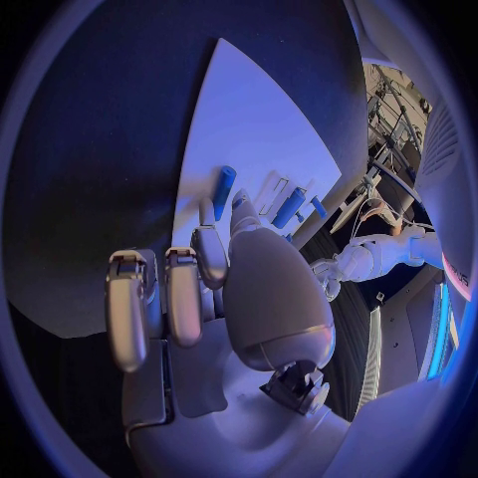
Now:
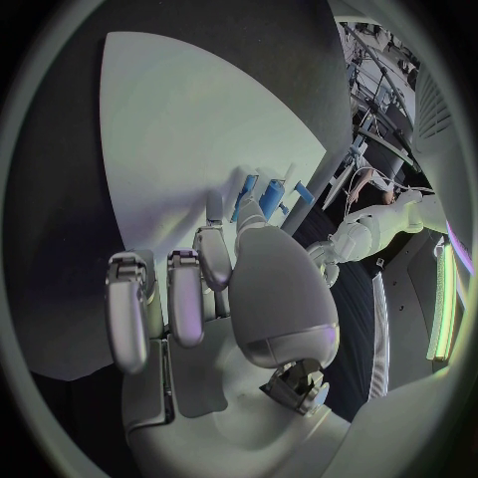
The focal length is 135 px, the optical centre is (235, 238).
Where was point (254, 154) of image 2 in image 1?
[287, 163]
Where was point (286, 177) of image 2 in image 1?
[307, 188]
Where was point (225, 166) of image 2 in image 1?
[266, 167]
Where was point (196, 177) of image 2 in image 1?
[245, 168]
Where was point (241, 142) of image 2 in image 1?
[280, 152]
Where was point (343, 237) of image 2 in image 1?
[346, 256]
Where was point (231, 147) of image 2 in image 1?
[273, 153]
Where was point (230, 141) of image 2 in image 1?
[274, 149]
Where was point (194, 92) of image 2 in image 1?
[260, 106]
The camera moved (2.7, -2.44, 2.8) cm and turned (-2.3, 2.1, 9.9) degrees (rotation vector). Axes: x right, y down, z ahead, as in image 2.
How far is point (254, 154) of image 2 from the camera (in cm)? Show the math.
Match in image 1: (287, 163)
Lens distortion: too large to triangulate
Depth by eye ≈ 13.0 cm
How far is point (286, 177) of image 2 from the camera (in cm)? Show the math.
Match in image 1: (307, 188)
Lens distortion: too large to triangulate
Depth by eye ≈ 20.4 cm
